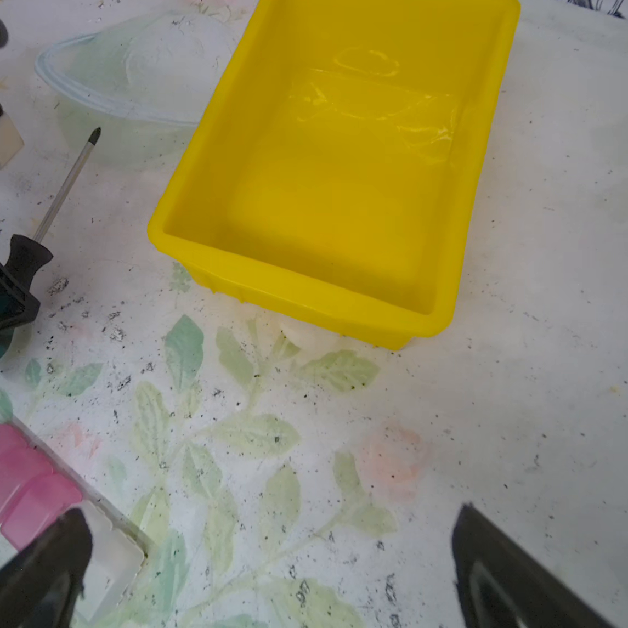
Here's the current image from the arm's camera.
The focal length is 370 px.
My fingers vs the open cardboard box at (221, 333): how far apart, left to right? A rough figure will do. not visible
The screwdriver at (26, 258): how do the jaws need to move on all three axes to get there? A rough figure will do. left 7 in, up 0 in and forward 8 in
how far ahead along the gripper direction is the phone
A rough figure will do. not in view
